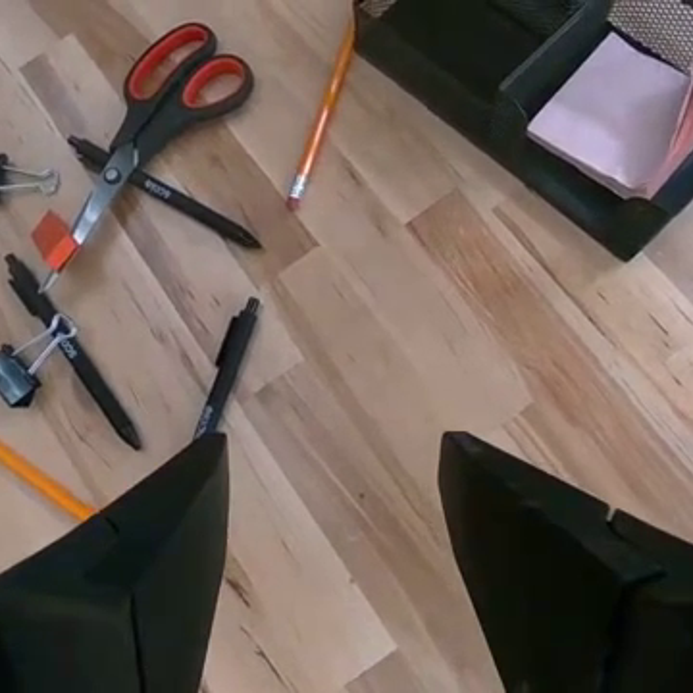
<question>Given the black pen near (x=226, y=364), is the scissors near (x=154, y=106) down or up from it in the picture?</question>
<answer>up</answer>
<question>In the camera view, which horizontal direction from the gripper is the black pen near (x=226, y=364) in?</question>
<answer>left</answer>
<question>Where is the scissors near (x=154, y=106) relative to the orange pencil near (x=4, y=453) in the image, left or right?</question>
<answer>right</answer>
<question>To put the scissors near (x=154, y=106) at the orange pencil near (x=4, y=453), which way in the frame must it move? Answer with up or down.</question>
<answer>down</answer>
